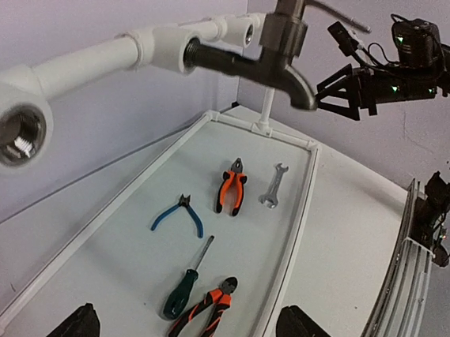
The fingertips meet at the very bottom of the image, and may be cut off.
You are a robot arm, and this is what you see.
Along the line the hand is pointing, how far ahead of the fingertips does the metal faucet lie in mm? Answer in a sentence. The along-axis distance from the fingertips to the metal faucet works out to 125 mm.
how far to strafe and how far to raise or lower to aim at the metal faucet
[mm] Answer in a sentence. The alignment correction needed for the metal faucet in the end effector's frame is 65 mm right and 119 mm up.
